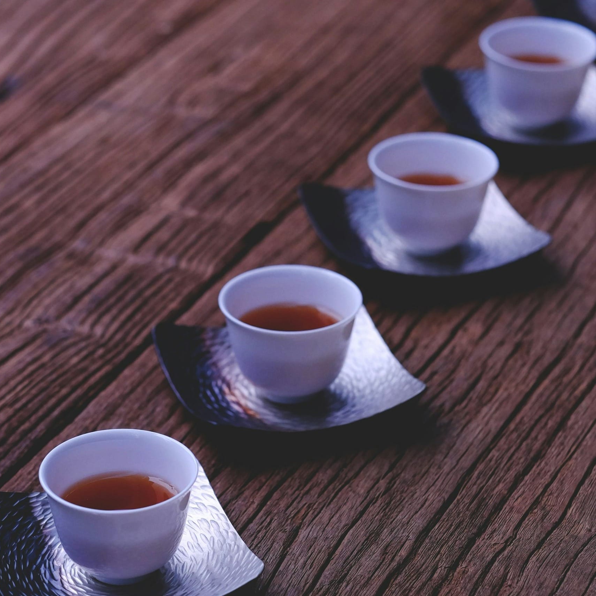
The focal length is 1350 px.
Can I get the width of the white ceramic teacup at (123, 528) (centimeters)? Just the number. 6.0
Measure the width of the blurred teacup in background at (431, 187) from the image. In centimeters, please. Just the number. 6.6
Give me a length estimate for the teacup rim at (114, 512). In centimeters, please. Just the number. 6.1
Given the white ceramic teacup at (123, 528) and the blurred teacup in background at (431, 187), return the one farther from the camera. blurred teacup in background
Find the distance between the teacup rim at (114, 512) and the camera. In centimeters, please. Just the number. 50.8
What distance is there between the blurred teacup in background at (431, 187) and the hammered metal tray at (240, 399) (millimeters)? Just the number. 157
